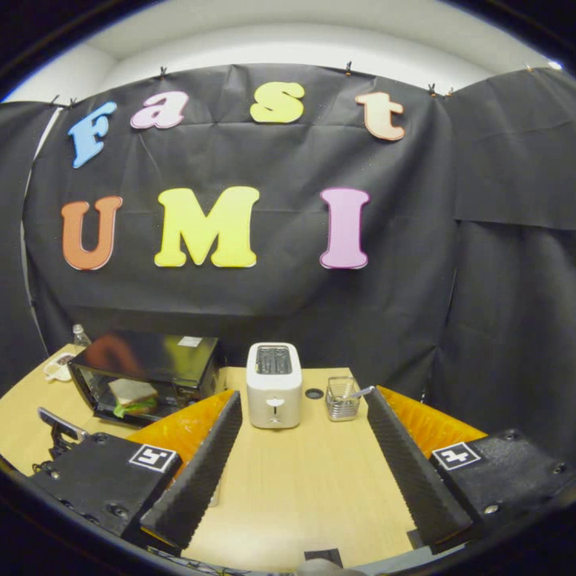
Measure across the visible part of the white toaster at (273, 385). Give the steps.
True span: about 11.6 cm
Opposite edges: (246, 385), (302, 385)
Span in pixels = 302 - 246 = 56 px
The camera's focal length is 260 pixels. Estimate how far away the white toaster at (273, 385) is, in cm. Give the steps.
Distance = focal length * true span / span in pixels = 260 * 11.6 / 56 = 53.9 cm
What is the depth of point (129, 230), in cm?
75.1
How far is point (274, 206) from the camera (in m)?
0.799
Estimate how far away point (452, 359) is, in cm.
83.8
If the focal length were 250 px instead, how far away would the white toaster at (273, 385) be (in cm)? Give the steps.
Distance = focal length * true span / span in pixels = 250 * 11.6 / 56 = 51.8 cm
